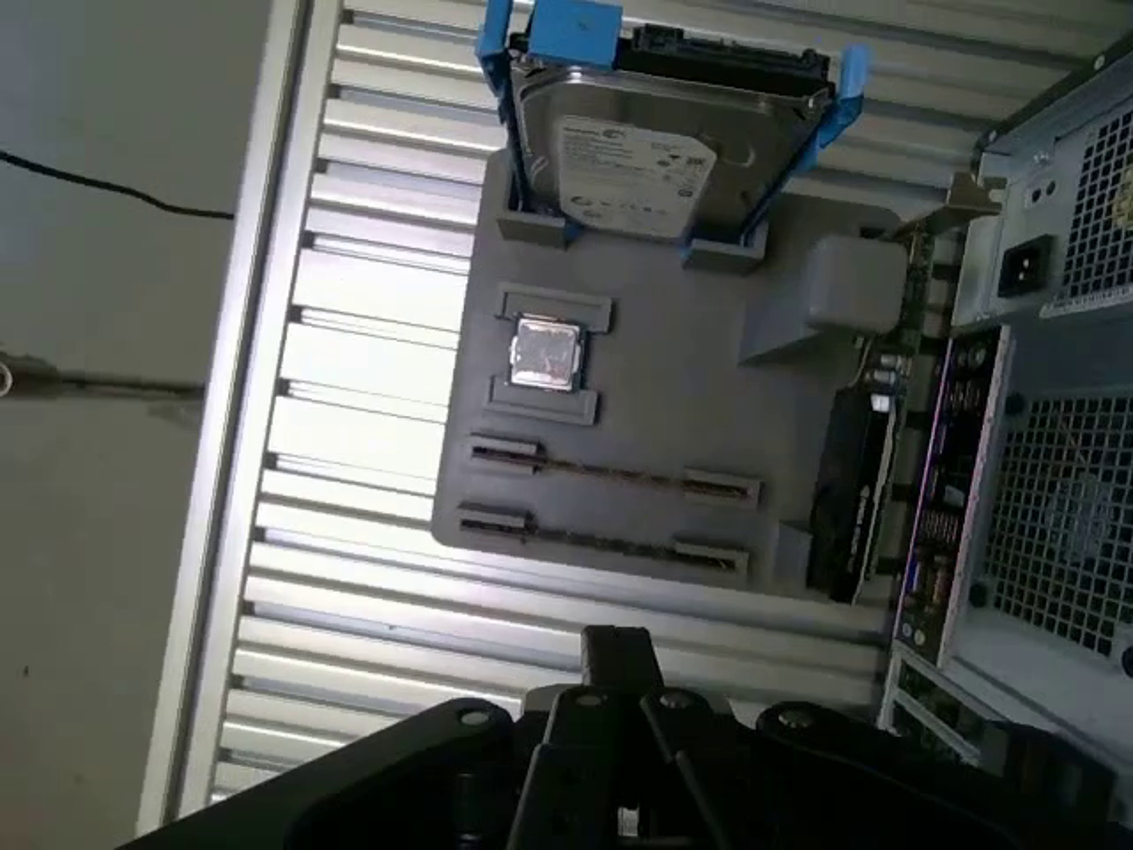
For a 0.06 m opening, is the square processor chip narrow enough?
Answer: yep
